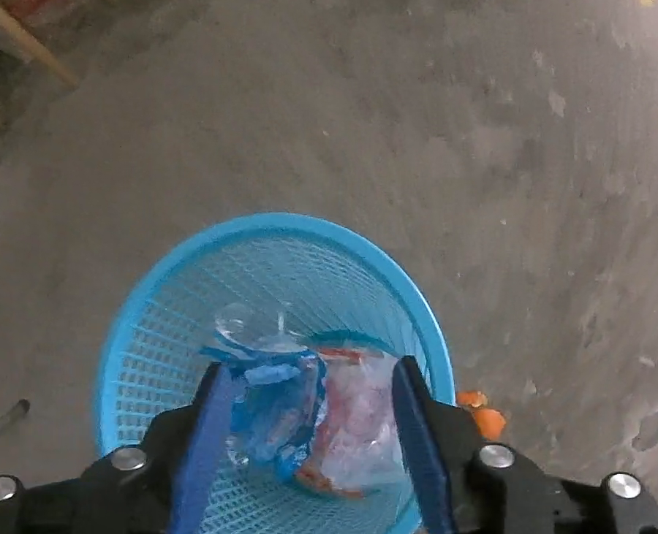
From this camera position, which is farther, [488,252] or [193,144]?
[193,144]

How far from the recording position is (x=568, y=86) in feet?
1.590

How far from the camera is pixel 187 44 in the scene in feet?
2.497

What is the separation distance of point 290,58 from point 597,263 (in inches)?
20.66

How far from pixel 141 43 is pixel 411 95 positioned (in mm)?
636

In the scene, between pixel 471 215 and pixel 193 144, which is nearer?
pixel 471 215

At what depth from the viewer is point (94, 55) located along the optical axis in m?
0.892

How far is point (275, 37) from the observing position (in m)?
0.679

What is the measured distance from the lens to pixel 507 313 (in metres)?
0.428

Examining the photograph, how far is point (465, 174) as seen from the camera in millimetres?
493

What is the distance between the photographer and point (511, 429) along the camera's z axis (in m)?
0.390

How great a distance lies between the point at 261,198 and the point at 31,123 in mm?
775

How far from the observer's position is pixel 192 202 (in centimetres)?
61.1

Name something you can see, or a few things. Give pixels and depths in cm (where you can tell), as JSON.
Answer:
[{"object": "grey concrete floor", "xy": [423, 110], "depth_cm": 53.9}, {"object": "blue mesh basket", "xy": [166, 366]}, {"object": "blue plastic wrapper", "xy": [272, 413]}]

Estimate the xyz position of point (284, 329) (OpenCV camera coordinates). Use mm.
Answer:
(-39, 55, 393)

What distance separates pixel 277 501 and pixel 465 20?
65.3 centimetres

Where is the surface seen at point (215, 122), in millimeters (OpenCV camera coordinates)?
(-173, -223, 653)

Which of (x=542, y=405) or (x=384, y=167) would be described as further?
(x=384, y=167)
